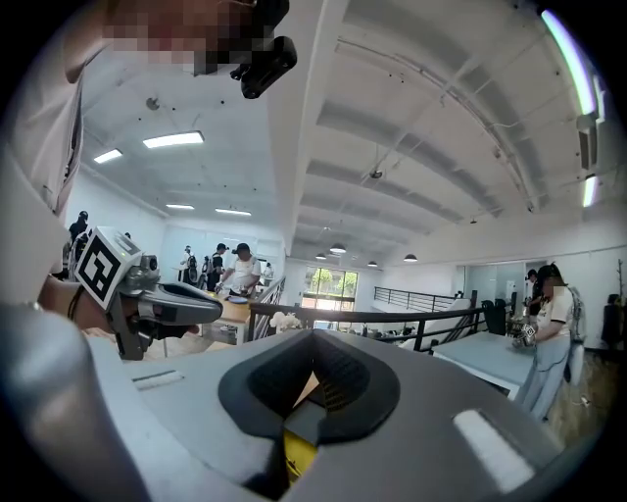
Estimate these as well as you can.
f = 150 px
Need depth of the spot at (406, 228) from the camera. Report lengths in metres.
5.03
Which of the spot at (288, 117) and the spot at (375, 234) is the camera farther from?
spot at (375, 234)
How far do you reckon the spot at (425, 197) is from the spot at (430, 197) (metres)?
0.15
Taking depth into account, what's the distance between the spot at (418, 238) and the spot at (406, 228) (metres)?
1.19
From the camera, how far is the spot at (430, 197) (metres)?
3.41
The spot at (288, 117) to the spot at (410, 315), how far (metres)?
1.80
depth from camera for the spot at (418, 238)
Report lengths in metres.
5.56
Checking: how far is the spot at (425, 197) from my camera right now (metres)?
3.46
